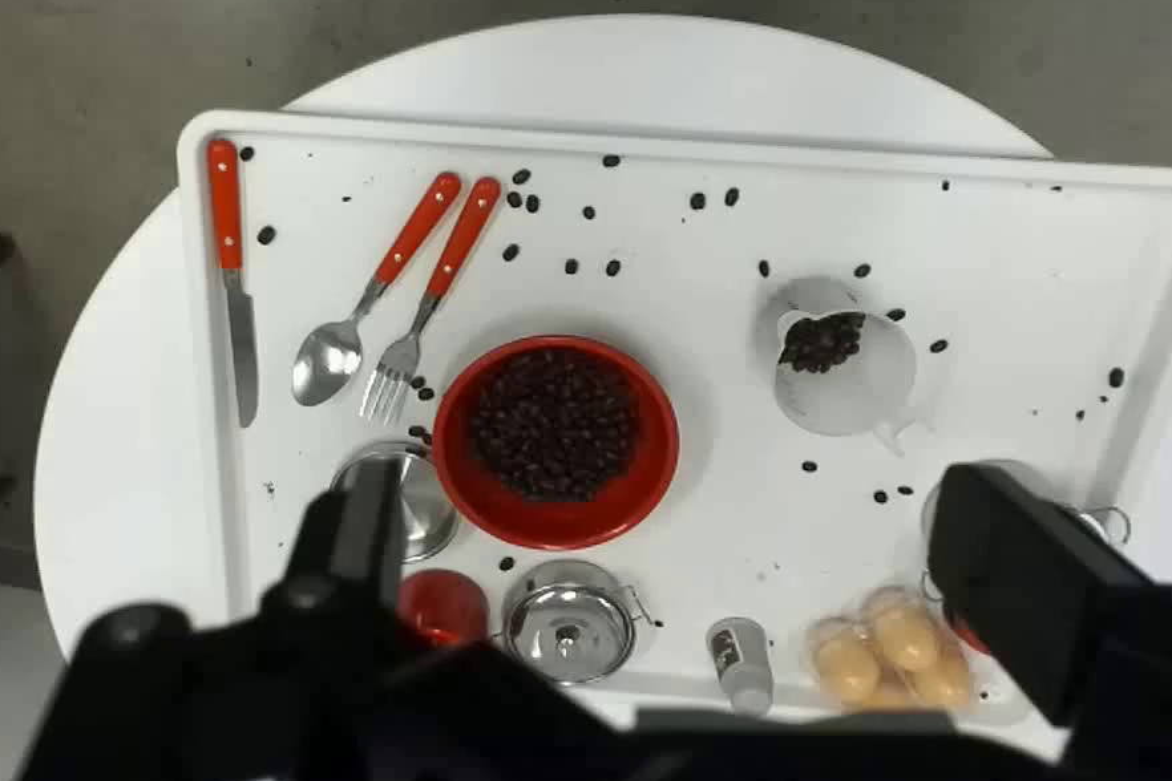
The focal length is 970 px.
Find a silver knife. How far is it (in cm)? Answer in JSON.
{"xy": [235, 292], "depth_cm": 68.2}
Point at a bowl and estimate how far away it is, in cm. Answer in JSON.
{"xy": [548, 521], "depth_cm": 69.6}
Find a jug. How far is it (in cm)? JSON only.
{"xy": [868, 391], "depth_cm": 67.4}
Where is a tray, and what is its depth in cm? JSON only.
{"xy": [1025, 259], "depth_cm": 63.0}
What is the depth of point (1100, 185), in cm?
59.7
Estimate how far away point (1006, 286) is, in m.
0.64
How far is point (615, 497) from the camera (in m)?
0.69
